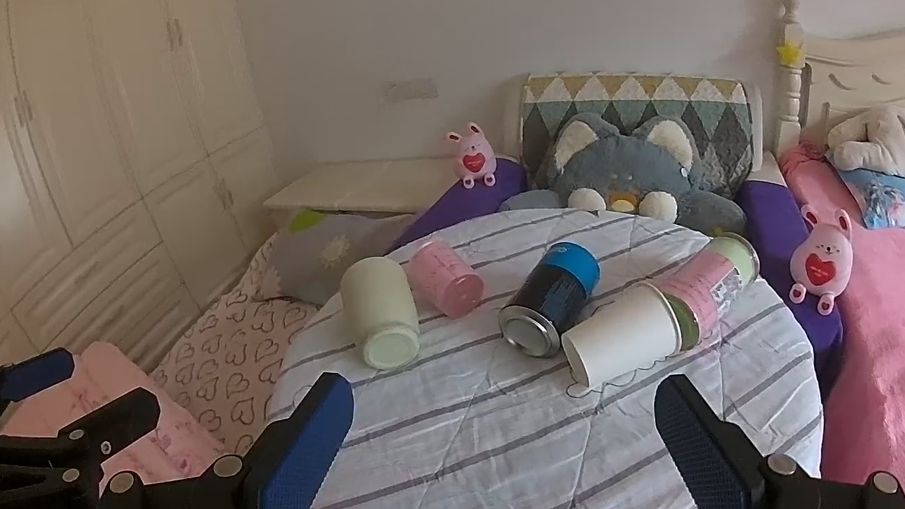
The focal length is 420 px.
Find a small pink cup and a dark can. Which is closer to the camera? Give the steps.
Small pink cup: at (446, 277), depth ~ 44.2 cm
Dark can: at (552, 301), depth ~ 38.3 cm
Depths: 38.3 < 44.2
Answer: dark can
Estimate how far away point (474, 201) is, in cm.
104.3
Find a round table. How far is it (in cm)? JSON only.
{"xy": [511, 482], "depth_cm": 29.2}
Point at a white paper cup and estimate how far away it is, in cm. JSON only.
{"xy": [620, 342], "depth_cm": 33.7}
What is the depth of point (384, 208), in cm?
136.3
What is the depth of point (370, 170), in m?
1.693
